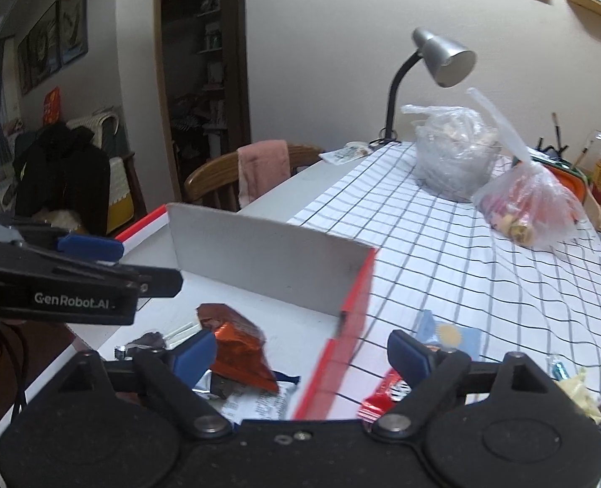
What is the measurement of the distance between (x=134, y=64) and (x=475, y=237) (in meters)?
2.074

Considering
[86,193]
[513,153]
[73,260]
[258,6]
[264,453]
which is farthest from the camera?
[86,193]

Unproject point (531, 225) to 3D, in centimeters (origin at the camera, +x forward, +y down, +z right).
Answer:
(46.7, -4.0, 43.1)

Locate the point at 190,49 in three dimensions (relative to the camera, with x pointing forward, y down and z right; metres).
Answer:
(2.771, -2.129, -1.192)

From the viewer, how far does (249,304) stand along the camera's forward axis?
1.259 ft

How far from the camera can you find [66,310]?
0.096m

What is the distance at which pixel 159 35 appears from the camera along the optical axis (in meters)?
1.610

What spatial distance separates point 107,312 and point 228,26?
291.8 centimetres

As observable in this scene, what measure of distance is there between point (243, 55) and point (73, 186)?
6.082ft

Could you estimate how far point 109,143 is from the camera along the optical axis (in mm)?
1601

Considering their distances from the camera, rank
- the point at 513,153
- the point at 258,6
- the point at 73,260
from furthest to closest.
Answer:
the point at 258,6 → the point at 513,153 → the point at 73,260

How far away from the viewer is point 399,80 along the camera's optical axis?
786mm

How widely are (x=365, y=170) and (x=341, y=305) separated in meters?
0.496

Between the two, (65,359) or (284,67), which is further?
(284,67)

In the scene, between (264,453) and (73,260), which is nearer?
(264,453)

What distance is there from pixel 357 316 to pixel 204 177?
0.630 meters

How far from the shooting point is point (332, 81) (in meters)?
1.028

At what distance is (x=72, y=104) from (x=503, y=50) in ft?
9.157

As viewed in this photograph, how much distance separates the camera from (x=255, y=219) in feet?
1.136

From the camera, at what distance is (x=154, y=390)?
6.7 cm

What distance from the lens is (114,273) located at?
5.03 inches

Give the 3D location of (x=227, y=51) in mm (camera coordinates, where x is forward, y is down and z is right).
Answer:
(2345, -1720, -644)

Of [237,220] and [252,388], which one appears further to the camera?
[237,220]
